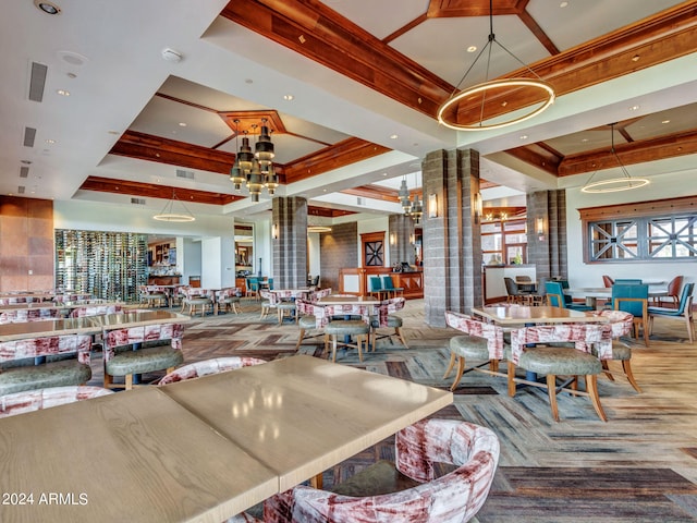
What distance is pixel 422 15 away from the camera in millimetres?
3914

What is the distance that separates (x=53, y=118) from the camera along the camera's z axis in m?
4.61

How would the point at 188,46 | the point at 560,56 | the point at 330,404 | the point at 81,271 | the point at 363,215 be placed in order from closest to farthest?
the point at 330,404, the point at 188,46, the point at 560,56, the point at 81,271, the point at 363,215

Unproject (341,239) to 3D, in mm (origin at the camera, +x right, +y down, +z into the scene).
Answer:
(-324, -1022, 16344)

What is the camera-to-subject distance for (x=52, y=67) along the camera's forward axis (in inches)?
137

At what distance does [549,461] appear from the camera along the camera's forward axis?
7.18ft

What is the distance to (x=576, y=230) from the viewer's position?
379 inches

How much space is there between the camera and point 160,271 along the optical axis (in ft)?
51.2

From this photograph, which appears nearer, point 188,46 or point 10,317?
point 188,46

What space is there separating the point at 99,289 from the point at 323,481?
12265 mm

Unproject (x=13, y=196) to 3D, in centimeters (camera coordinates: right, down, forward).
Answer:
(-891, -172, 949)

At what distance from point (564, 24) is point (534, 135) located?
1.92 metres

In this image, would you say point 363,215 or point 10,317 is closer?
point 10,317

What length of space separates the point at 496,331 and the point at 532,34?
3699 mm

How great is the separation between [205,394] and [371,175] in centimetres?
726

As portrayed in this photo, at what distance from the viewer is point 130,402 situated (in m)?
1.17

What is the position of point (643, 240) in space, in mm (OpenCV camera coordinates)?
(7262, -523, 8797)

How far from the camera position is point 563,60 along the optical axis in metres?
4.84

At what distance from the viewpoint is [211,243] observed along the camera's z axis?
13.9m

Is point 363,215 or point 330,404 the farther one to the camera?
point 363,215

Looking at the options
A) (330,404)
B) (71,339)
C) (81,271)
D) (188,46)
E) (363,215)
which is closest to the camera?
(330,404)

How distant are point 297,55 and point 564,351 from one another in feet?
12.9

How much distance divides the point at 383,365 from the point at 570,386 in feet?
6.17
